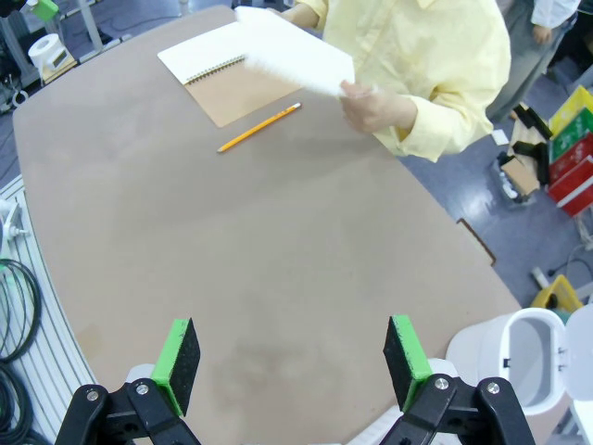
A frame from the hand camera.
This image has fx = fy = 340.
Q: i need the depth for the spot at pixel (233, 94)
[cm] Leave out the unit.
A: 59.1
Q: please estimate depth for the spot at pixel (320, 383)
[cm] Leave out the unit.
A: 41.4
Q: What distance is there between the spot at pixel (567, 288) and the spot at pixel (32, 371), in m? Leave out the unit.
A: 2.036
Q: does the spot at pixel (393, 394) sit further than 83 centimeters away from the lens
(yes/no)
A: no
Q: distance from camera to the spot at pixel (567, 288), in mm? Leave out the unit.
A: 1270
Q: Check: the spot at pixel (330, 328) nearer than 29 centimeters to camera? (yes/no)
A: no
